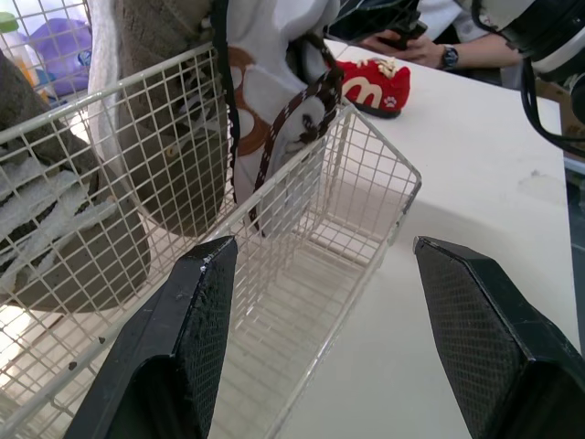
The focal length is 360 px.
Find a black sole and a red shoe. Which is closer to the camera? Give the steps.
Black sole: pixel (218, 22), depth ≈ 18.3 cm
Red shoe: pixel (377, 86), depth ≈ 50.3 cm
Depths: 18.3 < 50.3
Closer to the camera: black sole
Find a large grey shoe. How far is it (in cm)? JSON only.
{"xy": [171, 145], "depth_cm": 22.9}
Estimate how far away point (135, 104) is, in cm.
20.0
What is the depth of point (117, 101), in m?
0.194
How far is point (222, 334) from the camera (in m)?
0.082
